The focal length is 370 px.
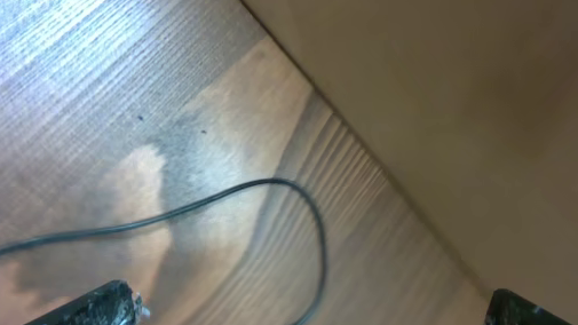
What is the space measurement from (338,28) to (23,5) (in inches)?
7.13

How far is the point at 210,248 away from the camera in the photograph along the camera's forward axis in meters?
0.250

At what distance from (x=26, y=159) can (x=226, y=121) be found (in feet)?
0.380

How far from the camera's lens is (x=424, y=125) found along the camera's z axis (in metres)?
0.224

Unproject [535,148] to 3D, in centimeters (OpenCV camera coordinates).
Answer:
(12.3, -0.7, 17.6)

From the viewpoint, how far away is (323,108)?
11.38 inches

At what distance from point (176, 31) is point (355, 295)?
0.233 m

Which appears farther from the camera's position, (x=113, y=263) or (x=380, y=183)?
(x=380, y=183)

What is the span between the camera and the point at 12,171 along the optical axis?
21.5 cm

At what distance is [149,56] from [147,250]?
12.3cm

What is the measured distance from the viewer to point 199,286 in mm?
246

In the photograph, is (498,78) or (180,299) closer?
(498,78)

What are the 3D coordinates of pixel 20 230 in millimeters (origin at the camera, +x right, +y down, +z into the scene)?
(-148, 38, 214)

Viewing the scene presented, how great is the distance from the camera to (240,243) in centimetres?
25.8

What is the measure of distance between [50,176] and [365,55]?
19.5 cm

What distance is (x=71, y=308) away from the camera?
77mm

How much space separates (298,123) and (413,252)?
150 millimetres

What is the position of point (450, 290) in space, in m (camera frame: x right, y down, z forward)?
(0.147, 0.116, 0.324)

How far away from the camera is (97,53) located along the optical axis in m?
0.236

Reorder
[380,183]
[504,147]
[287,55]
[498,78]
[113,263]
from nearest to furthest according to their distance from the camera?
[498,78] < [504,147] < [113,263] < [287,55] < [380,183]

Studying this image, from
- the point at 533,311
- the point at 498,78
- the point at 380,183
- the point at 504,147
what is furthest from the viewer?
the point at 380,183

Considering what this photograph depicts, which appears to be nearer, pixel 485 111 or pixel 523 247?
pixel 485 111

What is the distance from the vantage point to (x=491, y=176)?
0.694 feet
